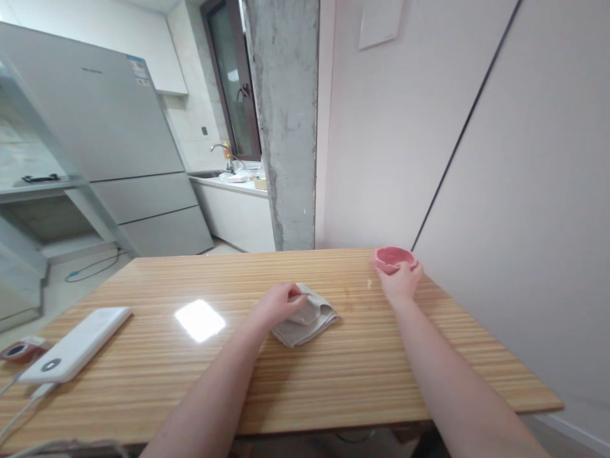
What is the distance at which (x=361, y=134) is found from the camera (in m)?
0.602

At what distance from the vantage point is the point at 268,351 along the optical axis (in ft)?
1.130

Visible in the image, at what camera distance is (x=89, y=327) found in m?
0.367

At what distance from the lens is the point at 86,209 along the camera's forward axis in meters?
1.552

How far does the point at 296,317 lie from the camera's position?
0.387 m

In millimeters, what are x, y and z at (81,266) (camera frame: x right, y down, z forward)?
(-2034, 446, 1719)

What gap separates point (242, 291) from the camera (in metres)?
0.494

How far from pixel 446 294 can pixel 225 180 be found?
1371 millimetres

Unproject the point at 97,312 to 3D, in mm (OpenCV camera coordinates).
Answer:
(-450, 240, 413)

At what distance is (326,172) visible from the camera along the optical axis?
704mm

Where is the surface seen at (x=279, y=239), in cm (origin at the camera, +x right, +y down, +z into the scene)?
(-13.7, 7.2, 102.5)

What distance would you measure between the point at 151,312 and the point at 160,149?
1322 millimetres

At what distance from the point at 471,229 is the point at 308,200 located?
0.508 m

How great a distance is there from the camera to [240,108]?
5.727 feet

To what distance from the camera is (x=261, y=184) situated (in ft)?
3.555

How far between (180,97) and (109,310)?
2.505 m
